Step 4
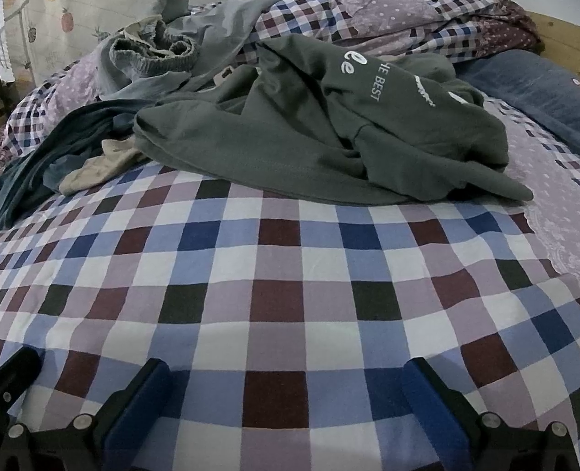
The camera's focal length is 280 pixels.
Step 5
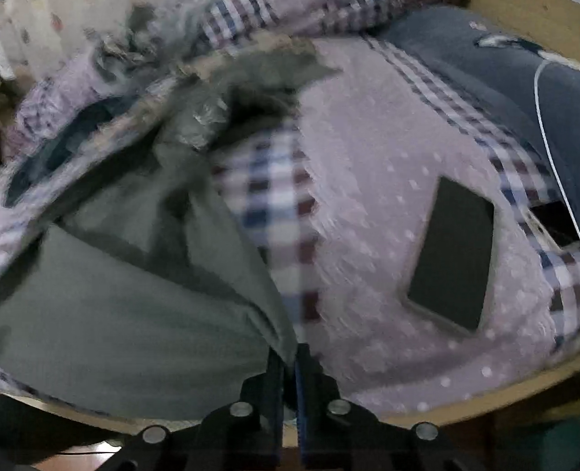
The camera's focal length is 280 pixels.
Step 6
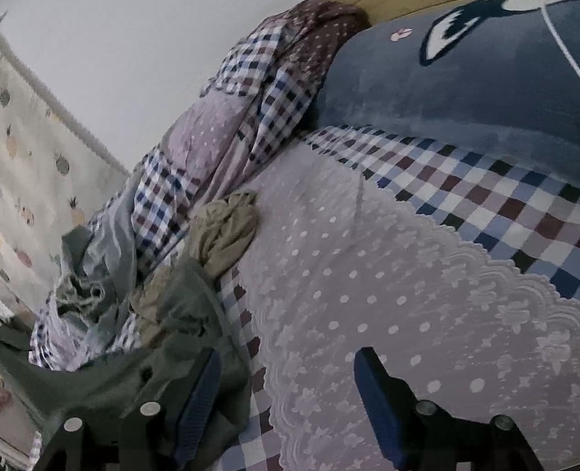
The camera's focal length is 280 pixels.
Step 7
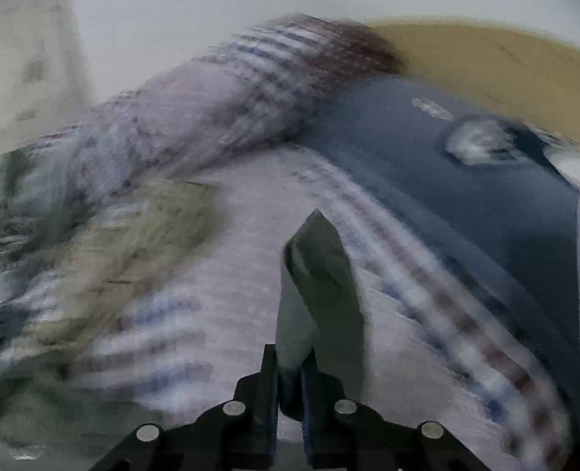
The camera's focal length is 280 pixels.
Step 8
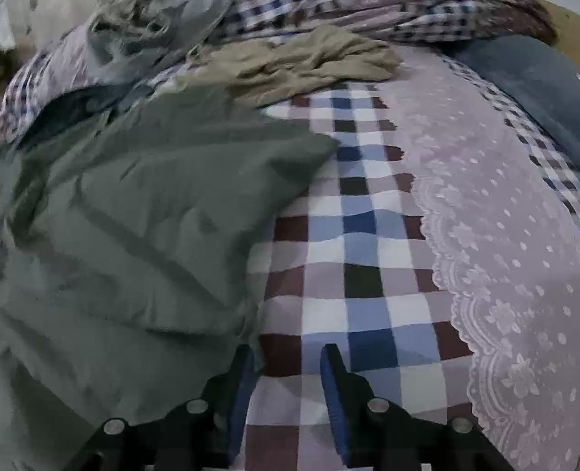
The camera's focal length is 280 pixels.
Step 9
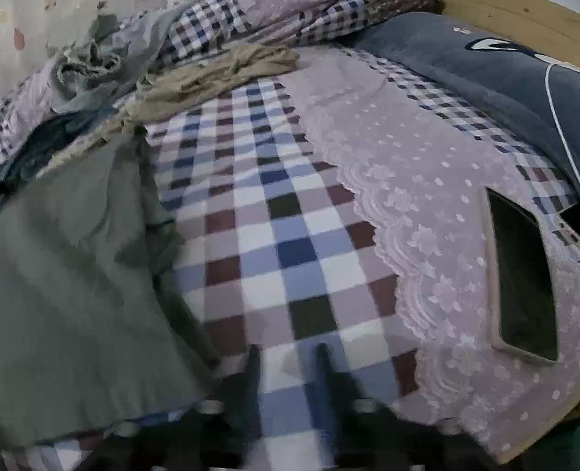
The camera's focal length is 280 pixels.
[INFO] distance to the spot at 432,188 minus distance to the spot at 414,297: 2.6 inches
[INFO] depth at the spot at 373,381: 5.0 inches
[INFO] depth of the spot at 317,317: 5.9 inches
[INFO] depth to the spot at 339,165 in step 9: 10.0 inches
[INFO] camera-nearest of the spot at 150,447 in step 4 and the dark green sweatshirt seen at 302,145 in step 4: the spot at 150,447 in step 4
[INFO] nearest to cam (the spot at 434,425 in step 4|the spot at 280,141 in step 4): the spot at 434,425 in step 4
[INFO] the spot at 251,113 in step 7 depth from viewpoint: 25.1 inches
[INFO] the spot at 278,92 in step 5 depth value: 17.5 inches
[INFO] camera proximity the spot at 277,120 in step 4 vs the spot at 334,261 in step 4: the spot at 334,261 in step 4
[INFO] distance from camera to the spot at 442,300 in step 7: 11.5 inches
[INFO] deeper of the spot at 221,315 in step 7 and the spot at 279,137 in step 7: the spot at 279,137 in step 7
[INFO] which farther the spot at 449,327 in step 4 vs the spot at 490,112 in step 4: the spot at 490,112 in step 4
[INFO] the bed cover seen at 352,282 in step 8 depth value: 6.6 inches
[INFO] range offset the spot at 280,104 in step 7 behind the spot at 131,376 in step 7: 15.4 inches
